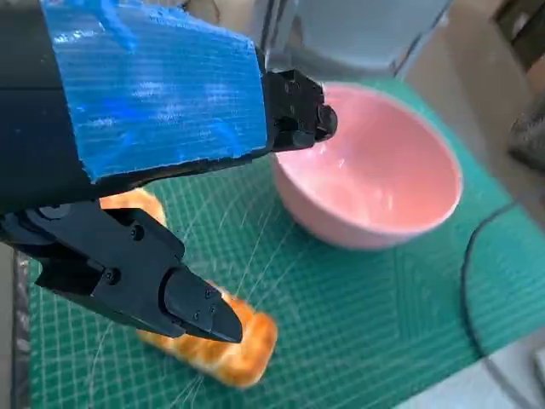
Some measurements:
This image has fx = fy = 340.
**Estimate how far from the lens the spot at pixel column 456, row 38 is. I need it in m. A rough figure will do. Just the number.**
2.14

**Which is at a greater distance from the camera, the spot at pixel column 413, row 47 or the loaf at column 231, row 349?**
spot at pixel column 413, row 47

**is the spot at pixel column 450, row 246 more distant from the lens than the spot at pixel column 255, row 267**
Yes

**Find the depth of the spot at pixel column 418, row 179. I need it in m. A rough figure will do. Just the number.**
0.36

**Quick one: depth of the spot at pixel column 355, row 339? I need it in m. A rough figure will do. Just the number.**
0.31

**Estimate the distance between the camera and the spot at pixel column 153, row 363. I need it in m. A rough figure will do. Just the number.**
0.26

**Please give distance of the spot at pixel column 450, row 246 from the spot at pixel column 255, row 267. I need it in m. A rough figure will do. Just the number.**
0.24

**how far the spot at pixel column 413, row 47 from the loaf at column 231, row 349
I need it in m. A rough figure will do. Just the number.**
1.07

